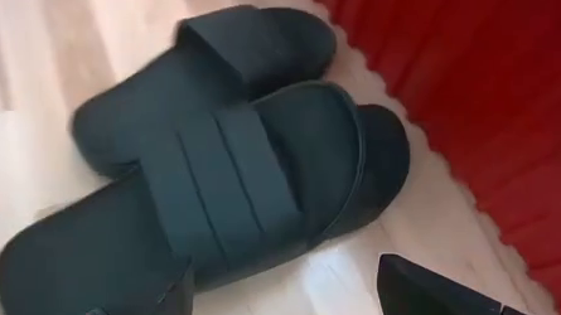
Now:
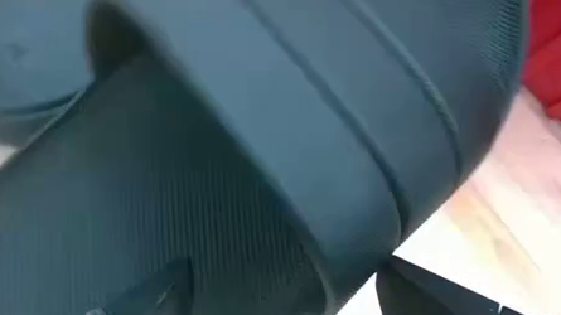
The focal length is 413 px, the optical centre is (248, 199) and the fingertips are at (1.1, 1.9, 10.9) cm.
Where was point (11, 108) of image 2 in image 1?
[113, 163]
